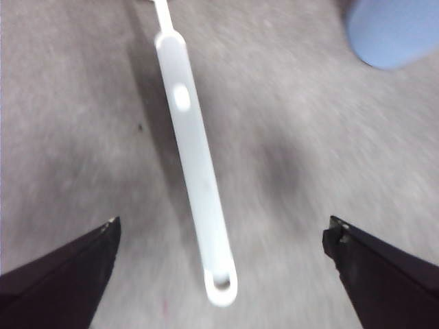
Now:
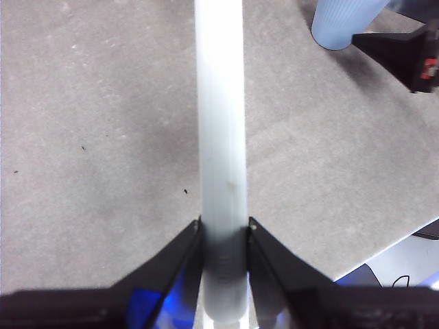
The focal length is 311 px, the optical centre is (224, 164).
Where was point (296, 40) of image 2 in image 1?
[320, 43]
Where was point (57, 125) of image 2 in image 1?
out of view
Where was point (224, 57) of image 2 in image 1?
moved
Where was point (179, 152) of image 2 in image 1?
hidden
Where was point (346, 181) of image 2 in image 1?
hidden
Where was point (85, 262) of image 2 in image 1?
out of view
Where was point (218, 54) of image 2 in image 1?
moved
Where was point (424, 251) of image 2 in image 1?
hidden
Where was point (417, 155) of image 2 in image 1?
out of view
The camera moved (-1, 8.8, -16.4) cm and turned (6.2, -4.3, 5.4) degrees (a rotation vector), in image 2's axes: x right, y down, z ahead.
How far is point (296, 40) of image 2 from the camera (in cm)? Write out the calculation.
Match in image 1: (320, 43)
Lens distortion: small
Without the rotation = (320, 43) rotated by (-6.2, 4.3, -5.4) degrees = (332, 69)
Shift in x = 332 − 296 = 36 px
Pixels from centre = 332 − 224 = 108 px
Depth = (focal length × move right − pixels from centre × move ahead) ÷ shift = (311 × (-1) − 108 × (-16.4)) ÷ 36 = (-311 − (-1771.2)) ÷ 36 = 1460.2 ÷ 36 = 40.6 cm
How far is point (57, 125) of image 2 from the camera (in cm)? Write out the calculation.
Match in image 1: out of view, so can't triangulate
Estimated depth ≈ 35.5 cm
